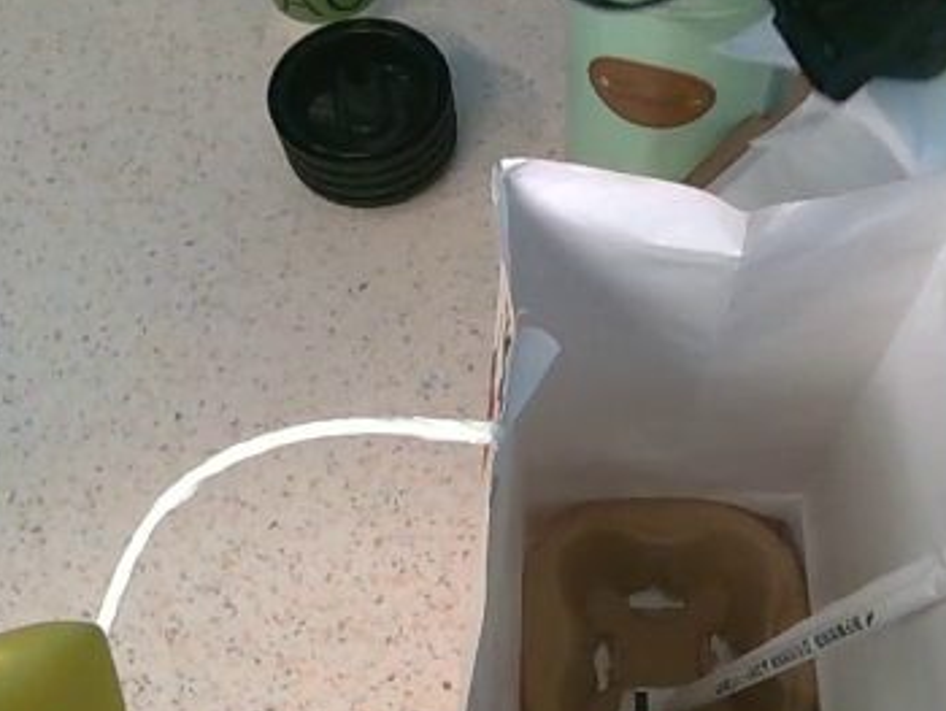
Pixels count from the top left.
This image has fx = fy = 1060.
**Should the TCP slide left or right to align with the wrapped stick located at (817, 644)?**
Right.

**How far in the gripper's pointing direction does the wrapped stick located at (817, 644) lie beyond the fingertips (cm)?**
15.8 centimetres.

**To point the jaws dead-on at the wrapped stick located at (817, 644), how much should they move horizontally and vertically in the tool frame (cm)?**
6.3 centimetres to the right / 15.6 centimetres down.

